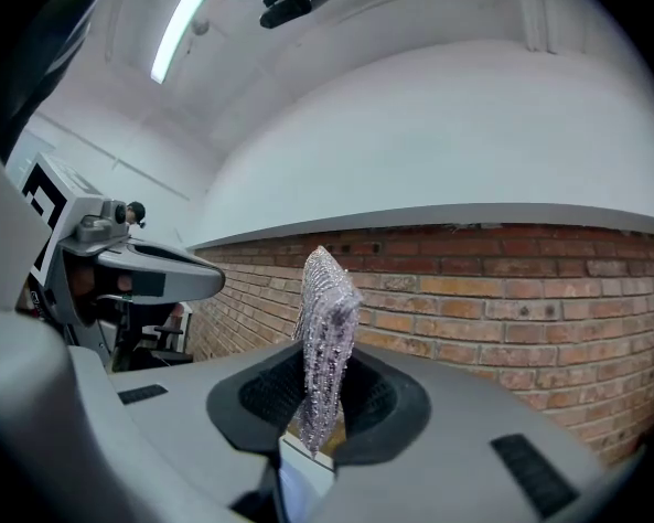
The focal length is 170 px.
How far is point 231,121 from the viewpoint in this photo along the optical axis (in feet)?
5.03

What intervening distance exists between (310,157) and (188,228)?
7.342 feet

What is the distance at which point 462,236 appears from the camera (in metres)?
0.43

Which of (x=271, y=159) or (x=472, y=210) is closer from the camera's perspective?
(x=472, y=210)

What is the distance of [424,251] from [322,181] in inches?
17.87

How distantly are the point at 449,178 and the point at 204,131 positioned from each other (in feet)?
9.56

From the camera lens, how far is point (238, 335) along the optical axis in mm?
835

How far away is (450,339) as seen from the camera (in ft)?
1.23

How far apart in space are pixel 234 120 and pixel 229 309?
7.239ft

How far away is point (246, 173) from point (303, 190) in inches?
33.09

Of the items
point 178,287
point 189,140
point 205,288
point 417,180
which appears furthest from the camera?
point 189,140

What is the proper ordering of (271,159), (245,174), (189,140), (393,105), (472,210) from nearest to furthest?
(472,210) < (393,105) < (271,159) < (245,174) < (189,140)

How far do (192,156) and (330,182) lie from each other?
267.1 cm

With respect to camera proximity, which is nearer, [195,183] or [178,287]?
[178,287]

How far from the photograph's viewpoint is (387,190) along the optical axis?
453mm

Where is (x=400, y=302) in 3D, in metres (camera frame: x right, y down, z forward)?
(0.227, 0.128, 0.483)

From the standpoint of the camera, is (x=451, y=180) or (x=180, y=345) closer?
(x=451, y=180)

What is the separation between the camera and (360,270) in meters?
0.59

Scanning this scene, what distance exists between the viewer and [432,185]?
14.94 inches

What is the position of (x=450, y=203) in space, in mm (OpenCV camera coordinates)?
(308, -141, 347)

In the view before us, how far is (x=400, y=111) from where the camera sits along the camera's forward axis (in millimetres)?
486

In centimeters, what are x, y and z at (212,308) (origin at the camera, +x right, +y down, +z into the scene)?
(-88.1, 36.9, 111.1)

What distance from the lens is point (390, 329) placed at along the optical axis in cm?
47.0
